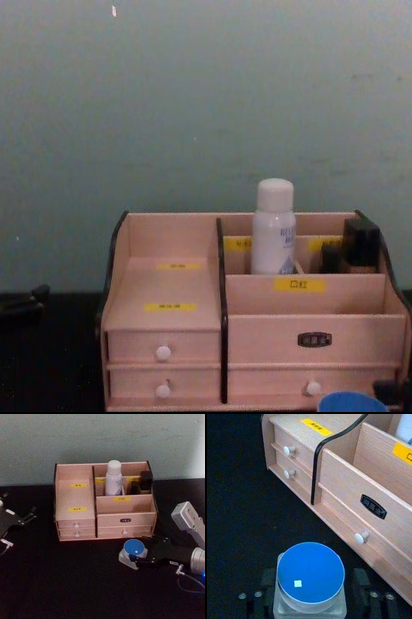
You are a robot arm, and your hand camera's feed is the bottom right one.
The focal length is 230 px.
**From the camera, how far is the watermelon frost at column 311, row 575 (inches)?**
6.1in.

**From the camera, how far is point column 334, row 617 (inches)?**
6.4in.

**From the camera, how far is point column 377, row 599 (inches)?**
5.4in.

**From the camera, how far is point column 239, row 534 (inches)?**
10.6in.

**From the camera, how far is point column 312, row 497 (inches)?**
11.4in.

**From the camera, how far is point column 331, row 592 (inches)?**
5.9in.

